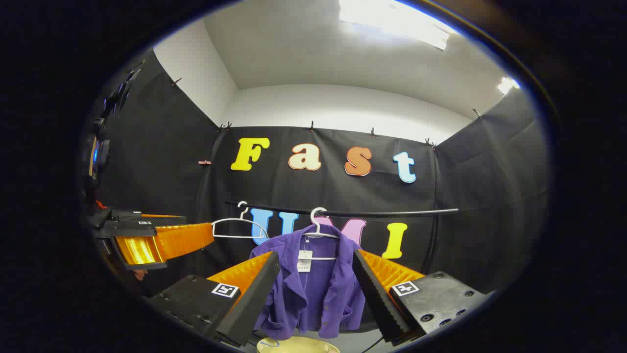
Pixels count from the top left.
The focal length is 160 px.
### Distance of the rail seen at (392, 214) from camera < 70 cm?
Yes

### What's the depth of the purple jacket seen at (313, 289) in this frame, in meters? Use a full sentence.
The camera is separated from the purple jacket seen at (313, 289) by 0.399 m.

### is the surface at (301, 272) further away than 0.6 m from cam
No

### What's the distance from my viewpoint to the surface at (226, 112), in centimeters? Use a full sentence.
The surface at (226, 112) has a depth from the camera of 172.3 cm.

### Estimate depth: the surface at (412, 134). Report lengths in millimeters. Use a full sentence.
The distance between the lens and the surface at (412, 134) is 1541 mm.

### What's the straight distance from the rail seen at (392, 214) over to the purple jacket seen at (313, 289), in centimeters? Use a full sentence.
A straight line from the rail seen at (392, 214) to the purple jacket seen at (313, 289) would be 37.2 cm long.

